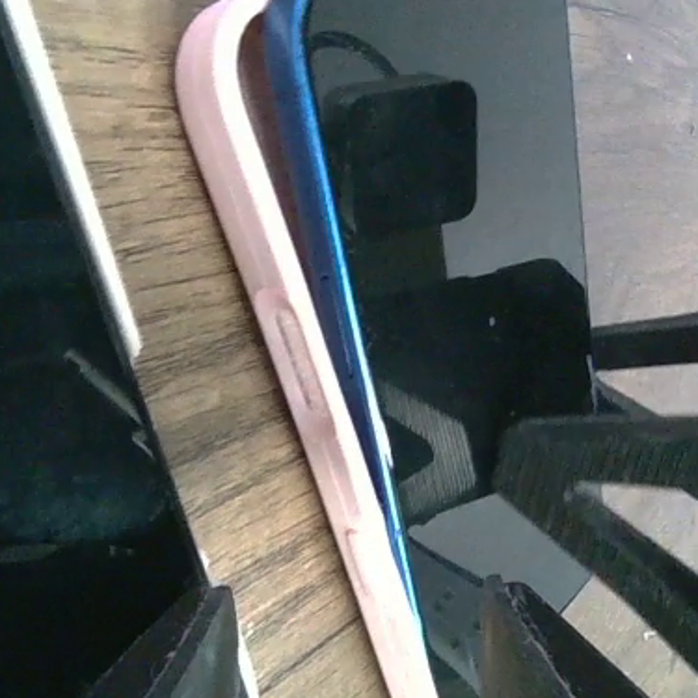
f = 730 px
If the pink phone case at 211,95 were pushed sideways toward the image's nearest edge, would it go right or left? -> left
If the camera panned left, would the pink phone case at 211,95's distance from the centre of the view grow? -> no
